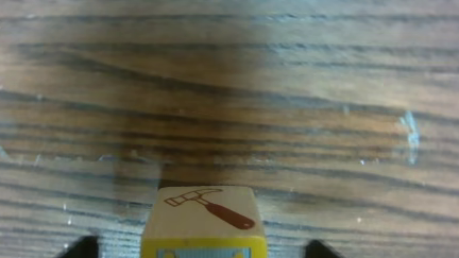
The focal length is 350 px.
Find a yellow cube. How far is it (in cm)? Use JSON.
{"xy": [203, 244], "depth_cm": 7.9}
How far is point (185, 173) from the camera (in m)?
0.109
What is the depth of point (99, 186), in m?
0.110
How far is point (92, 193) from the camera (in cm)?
11.0
